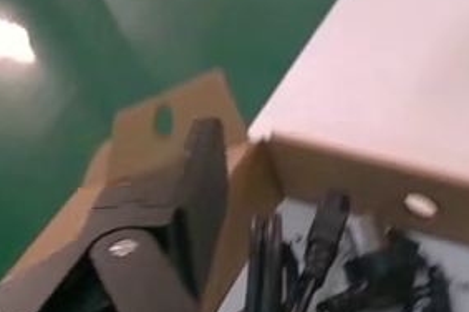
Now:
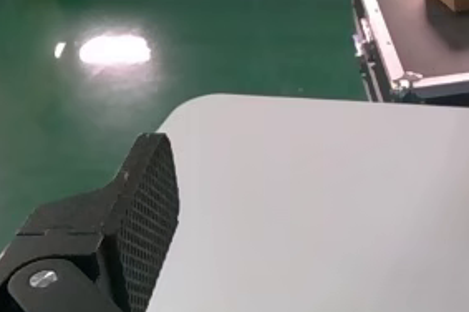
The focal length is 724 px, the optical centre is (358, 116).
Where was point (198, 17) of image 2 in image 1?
out of view
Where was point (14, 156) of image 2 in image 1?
out of view
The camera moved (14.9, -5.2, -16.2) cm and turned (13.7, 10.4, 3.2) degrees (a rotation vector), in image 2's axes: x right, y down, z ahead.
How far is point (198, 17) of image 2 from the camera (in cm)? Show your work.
Match in image 1: out of view, so can't triangulate
Estimated depth ≈ 282.9 cm
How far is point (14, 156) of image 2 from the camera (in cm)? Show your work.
Match in image 1: out of view, so can't triangulate
Estimated depth ≈ 204.5 cm
